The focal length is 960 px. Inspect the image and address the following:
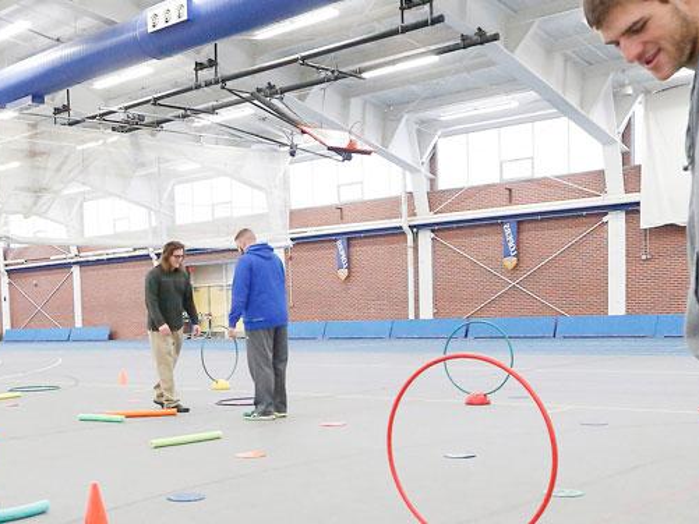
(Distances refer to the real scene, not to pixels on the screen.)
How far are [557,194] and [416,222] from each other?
10.7 ft

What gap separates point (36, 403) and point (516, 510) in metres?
6.62

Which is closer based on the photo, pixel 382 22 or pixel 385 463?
pixel 385 463

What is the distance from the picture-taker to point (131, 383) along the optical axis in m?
12.4

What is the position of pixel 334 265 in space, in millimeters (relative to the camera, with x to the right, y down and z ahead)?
(-496, 93, 25730)

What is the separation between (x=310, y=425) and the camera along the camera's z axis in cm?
757

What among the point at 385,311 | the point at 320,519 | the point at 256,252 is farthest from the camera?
the point at 385,311

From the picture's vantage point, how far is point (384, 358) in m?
16.9

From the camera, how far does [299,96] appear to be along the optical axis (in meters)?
19.6

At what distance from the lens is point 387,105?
75.1ft

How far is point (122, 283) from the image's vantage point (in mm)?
29721

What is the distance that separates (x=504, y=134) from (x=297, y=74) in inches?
266

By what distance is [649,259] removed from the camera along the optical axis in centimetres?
2130

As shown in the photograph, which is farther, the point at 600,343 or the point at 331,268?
the point at 331,268

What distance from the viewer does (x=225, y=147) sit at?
1747 centimetres

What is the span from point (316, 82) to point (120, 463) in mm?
11192

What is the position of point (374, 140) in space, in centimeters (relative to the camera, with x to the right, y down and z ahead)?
(48, -278, 2236)

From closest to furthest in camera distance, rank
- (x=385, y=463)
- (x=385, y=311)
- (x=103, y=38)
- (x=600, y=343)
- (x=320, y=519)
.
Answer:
(x=320, y=519)
(x=385, y=463)
(x=103, y=38)
(x=600, y=343)
(x=385, y=311)

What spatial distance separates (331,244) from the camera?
25.8 m

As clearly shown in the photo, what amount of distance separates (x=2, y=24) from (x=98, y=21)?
1.75m

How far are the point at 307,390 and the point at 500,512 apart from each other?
649cm

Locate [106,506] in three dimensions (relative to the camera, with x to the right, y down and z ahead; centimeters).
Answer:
(-117, 119, 450)

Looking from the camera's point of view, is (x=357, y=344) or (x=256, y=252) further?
(x=357, y=344)
